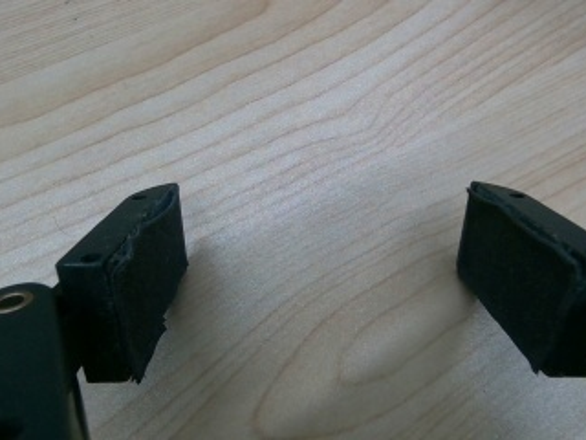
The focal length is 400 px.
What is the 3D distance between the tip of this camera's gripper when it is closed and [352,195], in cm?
1.2

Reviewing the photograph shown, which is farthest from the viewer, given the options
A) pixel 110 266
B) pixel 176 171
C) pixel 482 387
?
pixel 176 171

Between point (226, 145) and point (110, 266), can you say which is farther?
point (226, 145)

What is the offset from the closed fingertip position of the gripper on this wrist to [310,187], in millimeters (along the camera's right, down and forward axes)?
(-1, -4, 5)

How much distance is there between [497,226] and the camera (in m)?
0.075

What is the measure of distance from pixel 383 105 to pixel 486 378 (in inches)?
3.23

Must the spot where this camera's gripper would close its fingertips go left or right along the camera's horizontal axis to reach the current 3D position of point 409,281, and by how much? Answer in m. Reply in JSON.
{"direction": "right", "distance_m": 0.024}

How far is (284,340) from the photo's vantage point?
9.4 centimetres

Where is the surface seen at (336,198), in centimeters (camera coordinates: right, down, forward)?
(1.2, -0.6, 11.1)

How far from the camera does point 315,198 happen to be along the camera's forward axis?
4.36 inches

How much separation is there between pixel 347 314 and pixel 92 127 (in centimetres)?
9.3

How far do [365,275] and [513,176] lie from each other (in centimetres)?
5.4

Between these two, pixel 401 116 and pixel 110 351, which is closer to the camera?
pixel 110 351

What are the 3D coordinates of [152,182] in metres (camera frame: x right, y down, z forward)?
(-0.040, -0.011, 0.113)

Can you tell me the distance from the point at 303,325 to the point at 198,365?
2.6cm

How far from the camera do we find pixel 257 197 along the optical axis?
0.364 ft

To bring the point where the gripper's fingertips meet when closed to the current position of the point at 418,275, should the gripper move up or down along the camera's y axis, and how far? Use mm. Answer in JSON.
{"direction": "down", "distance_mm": 19}

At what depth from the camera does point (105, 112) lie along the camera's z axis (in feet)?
0.404

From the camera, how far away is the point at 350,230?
107 millimetres

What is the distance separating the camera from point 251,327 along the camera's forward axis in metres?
0.096

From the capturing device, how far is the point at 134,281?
69 millimetres

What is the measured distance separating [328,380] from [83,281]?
0.057 meters

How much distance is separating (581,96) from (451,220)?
2.67 inches

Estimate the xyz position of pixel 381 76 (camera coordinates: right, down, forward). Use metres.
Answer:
(0.029, -0.047, 0.130)

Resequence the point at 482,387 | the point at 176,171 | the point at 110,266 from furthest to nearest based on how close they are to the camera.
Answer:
the point at 176,171 > the point at 482,387 > the point at 110,266

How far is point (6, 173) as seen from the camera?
114 millimetres
